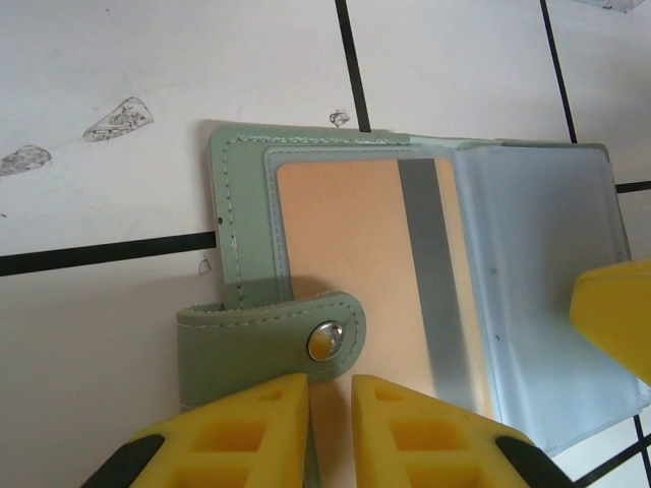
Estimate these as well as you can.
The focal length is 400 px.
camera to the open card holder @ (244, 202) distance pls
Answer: The estimated depth of the open card holder @ (244, 202) from the camera is 9.4 cm.
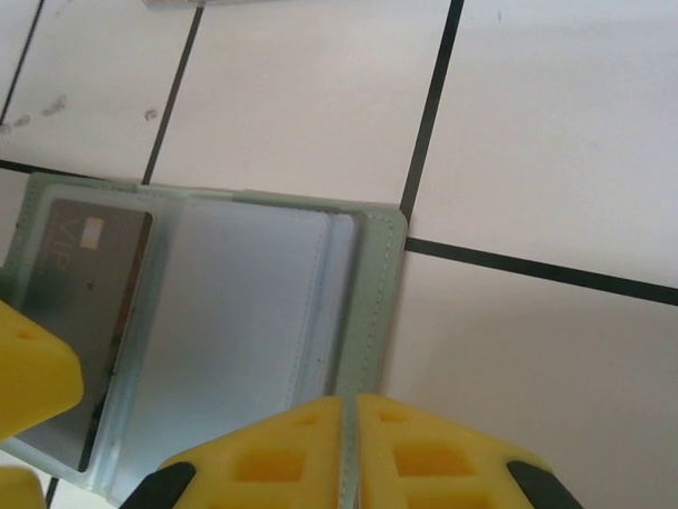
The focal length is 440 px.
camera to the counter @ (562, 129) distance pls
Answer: The estimated depth of the counter @ (562, 129) from the camera is 11.3 cm.
